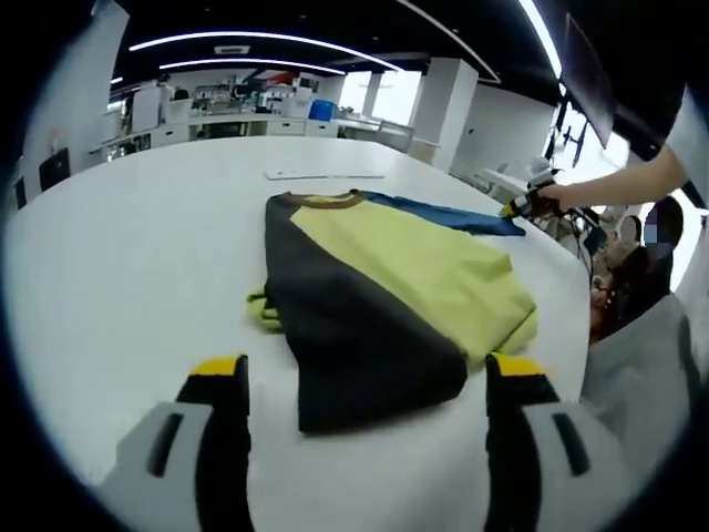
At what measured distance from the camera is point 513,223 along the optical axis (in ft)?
1.795

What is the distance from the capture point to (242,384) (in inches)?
3.23

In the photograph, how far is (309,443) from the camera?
0.102 meters

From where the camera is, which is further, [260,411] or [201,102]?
[201,102]

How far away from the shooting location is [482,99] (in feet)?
13.144

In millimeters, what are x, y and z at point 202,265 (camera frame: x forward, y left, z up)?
(193, 164, -5)

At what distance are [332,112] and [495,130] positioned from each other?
3.968m

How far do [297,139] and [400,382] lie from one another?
0.987m

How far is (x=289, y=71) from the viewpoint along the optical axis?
17.297ft

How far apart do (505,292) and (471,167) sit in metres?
5.558

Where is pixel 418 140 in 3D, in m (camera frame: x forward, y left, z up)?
(3.370, -0.864, 1.959)

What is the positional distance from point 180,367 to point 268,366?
0.068 metres

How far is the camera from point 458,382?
0.131m

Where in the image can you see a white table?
[121, 233]

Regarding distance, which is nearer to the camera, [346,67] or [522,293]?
[522,293]

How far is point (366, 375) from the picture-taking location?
0.132m

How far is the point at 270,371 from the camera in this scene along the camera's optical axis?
0.134 metres

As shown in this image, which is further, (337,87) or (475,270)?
(337,87)
